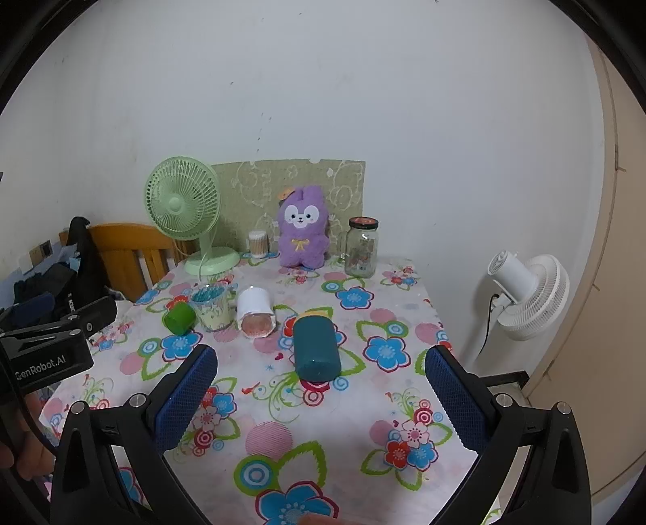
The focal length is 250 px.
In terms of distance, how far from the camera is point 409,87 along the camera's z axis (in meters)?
0.520

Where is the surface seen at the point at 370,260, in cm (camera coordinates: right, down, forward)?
(12.4, -3.8, 61.4)

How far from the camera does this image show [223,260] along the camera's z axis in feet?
2.238

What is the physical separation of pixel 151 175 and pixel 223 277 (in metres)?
0.341

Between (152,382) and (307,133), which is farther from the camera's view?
(307,133)

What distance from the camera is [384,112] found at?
56.7 cm

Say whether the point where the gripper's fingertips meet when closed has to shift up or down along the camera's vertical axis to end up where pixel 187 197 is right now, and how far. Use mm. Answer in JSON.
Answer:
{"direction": "up", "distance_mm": 220}

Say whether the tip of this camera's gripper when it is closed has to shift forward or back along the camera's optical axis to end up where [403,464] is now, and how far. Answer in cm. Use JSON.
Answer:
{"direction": "forward", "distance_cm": 9.1}

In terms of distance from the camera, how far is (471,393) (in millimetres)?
70

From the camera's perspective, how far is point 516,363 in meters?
0.968

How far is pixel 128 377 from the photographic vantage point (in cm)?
30.8

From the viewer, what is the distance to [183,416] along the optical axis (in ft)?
0.240

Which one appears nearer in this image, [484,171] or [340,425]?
[340,425]

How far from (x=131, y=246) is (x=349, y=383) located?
943mm

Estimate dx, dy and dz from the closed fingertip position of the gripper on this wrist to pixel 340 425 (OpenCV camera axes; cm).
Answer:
(2.4, 15.6, 15.1)

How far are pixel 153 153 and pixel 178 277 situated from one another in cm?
46.3

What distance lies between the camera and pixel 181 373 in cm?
8.2

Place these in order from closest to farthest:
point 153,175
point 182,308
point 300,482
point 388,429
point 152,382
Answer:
point 300,482, point 388,429, point 152,382, point 182,308, point 153,175

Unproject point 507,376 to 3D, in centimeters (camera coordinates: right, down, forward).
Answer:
(103.1, 55.7, 100.9)

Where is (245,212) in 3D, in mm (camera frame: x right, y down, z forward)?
(-236, -198, 734)

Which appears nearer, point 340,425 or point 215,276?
point 340,425

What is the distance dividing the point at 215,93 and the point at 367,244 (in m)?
0.648

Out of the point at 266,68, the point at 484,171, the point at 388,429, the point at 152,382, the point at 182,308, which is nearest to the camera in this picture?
the point at 388,429

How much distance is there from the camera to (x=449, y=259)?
0.747 metres

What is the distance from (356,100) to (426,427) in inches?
29.45

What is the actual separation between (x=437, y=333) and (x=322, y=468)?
328 mm

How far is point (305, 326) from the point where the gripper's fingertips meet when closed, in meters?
0.257
